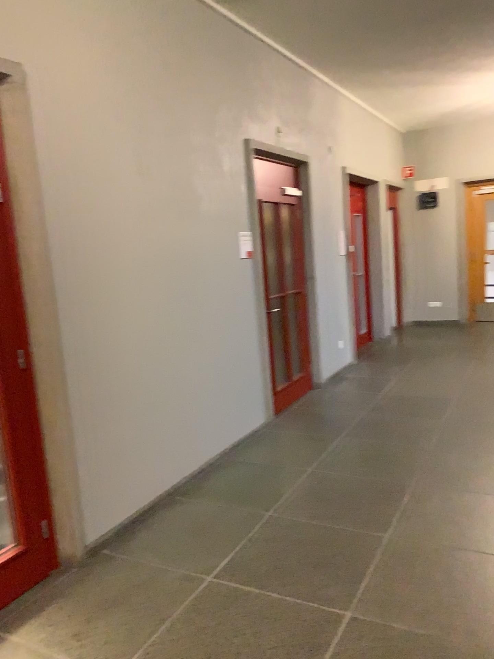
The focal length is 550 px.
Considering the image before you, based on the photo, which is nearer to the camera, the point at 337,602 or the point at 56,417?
the point at 337,602

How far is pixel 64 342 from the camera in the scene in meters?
2.80

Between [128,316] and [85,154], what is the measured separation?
37.4 inches

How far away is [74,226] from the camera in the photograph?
2.89m

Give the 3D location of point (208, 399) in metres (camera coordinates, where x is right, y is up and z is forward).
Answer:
(-0.29, -0.52, 4.11)

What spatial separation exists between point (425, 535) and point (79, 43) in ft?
10.4

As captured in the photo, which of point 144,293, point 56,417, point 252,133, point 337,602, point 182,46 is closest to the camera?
point 337,602

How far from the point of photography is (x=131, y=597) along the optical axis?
8.23 feet

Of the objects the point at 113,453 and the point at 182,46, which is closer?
the point at 113,453

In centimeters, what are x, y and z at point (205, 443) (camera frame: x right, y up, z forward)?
(-30, -84, 406)

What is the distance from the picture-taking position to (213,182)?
418 cm

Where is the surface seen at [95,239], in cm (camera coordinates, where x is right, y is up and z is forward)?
(-84, 50, 303)

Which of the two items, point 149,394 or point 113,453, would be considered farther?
point 149,394

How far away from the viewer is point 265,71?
4958mm

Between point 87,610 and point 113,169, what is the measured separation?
2282 mm

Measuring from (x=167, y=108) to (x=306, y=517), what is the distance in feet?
8.96

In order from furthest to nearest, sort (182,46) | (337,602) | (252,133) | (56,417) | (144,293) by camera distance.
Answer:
(252,133) → (182,46) → (144,293) → (56,417) → (337,602)

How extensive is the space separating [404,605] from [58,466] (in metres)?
1.73

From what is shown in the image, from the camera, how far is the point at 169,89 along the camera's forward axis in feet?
12.0

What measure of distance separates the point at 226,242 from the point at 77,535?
8.04 feet

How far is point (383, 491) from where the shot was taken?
133 inches

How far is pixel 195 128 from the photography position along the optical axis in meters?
3.94

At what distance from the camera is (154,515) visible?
3.27 meters
